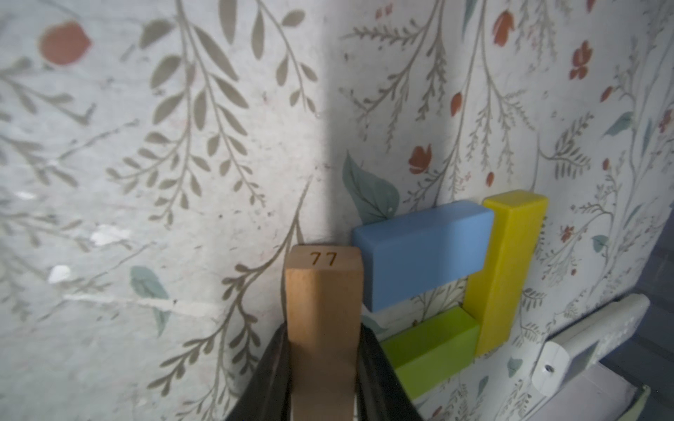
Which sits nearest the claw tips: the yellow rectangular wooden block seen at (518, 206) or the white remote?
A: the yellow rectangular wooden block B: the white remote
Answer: A
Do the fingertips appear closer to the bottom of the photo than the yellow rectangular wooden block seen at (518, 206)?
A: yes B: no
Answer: A
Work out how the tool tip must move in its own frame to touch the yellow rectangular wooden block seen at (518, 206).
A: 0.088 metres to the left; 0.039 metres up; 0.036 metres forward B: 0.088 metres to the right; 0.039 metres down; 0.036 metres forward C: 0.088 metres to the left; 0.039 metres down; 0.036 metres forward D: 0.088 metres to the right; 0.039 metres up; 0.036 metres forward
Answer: D
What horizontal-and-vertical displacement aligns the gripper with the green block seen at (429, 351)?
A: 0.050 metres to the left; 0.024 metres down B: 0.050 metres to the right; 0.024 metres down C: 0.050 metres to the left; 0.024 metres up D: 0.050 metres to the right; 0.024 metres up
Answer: B
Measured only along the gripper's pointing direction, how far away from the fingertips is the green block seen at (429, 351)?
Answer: 0.012 metres
